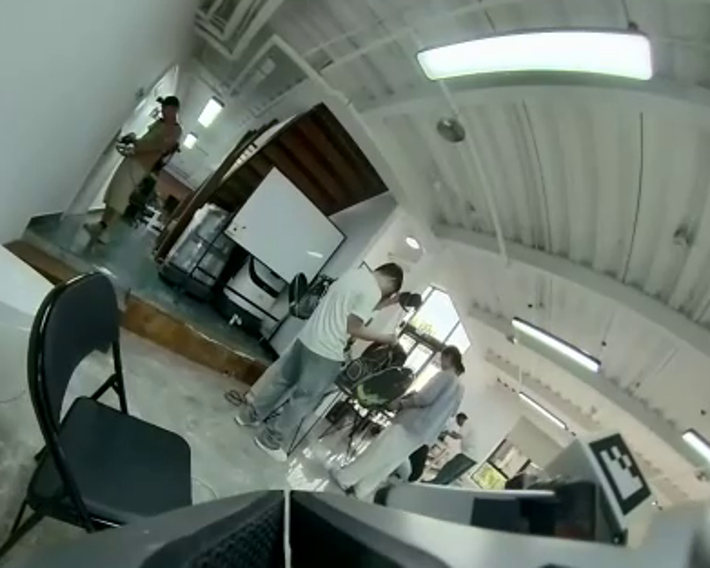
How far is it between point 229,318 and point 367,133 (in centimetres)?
240.2

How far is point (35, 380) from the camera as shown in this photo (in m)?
0.19

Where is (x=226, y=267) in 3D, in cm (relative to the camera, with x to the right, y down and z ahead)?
(-154.3, -25.2, 315.5)

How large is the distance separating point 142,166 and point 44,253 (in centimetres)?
169.4

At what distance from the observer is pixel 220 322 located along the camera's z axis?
271.9 centimetres

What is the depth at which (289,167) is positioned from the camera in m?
3.32

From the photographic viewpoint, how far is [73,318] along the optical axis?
0.32m

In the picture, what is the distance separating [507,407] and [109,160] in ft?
23.83

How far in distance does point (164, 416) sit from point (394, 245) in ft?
10.14

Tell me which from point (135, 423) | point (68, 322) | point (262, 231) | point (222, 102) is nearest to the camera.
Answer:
point (68, 322)

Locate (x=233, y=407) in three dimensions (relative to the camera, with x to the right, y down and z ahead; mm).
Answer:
(-952, 972, 1887)

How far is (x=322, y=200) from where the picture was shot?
146.26 inches

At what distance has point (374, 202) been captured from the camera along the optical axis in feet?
11.87

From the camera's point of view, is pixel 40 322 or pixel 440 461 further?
pixel 440 461

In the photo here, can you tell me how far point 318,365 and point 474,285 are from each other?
3.32 m

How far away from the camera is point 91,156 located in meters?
1.84

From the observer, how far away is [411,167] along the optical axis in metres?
3.01

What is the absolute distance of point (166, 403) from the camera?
129.0cm

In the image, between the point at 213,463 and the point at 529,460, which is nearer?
the point at 213,463

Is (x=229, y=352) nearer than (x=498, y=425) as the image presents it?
Yes

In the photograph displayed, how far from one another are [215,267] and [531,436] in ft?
19.11

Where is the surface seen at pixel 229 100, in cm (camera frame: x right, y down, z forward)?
(-150.5, -257.2, 330.1)

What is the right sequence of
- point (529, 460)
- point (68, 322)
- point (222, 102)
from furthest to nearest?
point (529, 460) → point (222, 102) → point (68, 322)
